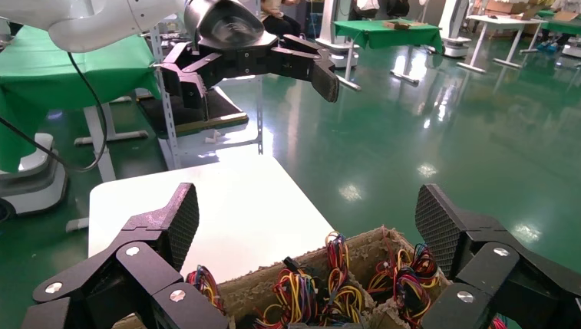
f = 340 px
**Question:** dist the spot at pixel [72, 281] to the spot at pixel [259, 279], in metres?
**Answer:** 0.340 m

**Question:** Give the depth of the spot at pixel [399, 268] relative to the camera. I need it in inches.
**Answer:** About 16.1 in from the camera.

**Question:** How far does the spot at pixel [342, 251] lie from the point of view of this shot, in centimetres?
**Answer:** Somewhere near 41.7 cm.

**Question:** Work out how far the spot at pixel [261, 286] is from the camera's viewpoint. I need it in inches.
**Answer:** It's 16.0 in away.

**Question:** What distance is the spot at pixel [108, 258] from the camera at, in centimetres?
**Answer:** Approximately 9.3 cm.

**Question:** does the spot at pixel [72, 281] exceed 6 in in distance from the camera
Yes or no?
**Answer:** No.

